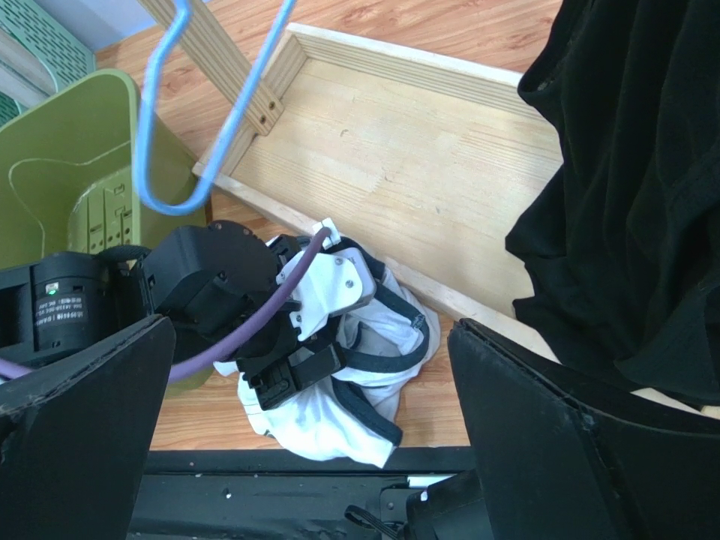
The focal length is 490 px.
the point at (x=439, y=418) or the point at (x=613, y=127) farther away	the point at (x=439, y=418)
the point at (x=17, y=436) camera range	6.9 cm
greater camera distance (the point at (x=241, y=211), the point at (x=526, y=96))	the point at (x=241, y=211)
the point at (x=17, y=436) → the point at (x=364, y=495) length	43.1 cm
